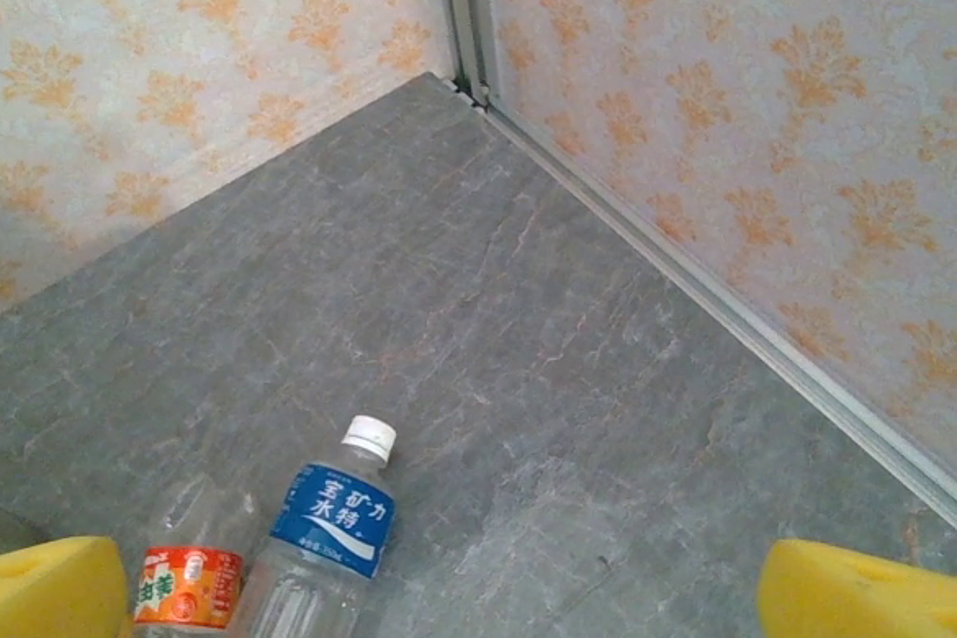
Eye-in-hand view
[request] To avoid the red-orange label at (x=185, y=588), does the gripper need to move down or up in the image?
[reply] Up
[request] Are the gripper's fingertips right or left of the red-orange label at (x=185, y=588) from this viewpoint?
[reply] Right
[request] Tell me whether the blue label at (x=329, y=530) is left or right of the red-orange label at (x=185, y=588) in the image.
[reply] Right
